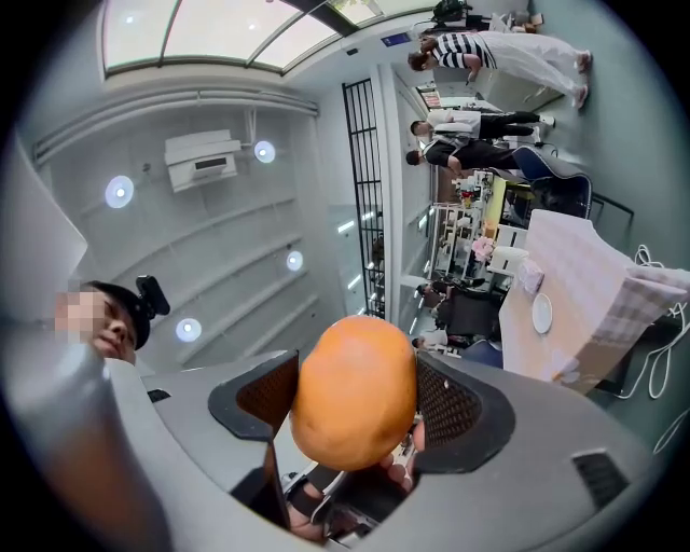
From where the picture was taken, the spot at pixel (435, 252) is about 3.57 m away.
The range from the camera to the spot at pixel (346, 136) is 3.33 m.
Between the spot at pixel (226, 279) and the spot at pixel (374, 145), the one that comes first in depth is the spot at pixel (374, 145).
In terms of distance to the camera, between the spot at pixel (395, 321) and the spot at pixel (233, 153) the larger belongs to the spot at pixel (395, 321).
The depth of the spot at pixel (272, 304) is 4.84 m.
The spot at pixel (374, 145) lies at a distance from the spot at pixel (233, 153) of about 3.29 m.
